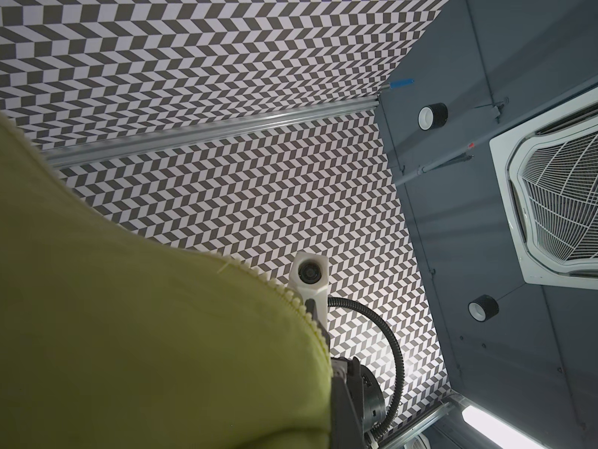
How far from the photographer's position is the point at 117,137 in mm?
627

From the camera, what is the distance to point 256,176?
28.27 inches

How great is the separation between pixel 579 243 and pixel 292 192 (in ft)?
4.11

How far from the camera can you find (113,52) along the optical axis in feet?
1.39

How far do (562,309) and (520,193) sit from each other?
806mm

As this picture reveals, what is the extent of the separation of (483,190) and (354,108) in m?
1.47

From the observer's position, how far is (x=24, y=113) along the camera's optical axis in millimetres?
470

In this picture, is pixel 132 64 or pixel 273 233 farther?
pixel 273 233

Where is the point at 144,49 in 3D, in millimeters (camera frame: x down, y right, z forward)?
(-254, -239, 435)

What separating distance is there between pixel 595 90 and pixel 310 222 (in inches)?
48.58

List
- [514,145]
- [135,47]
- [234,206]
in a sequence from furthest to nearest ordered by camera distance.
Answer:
[514,145], [234,206], [135,47]

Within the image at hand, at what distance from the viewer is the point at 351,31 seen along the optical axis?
527 millimetres

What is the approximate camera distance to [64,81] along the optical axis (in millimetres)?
441

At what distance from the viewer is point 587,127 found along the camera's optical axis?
95.1 centimetres

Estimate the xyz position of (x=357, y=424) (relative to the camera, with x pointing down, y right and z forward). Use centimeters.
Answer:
(5.3, 1.6, 6.6)

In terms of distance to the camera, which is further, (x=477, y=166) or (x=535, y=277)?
(x=477, y=166)

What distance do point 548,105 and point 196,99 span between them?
1.49m

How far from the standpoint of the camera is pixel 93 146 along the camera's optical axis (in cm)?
61.1

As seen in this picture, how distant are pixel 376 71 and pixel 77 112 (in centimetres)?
67.4

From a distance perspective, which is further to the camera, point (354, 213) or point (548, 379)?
point (548, 379)

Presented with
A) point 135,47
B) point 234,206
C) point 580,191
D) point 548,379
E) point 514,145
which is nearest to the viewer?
point 135,47

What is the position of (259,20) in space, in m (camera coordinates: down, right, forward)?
(-0.312, -0.062, 0.444)

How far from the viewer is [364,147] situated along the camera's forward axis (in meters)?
0.81
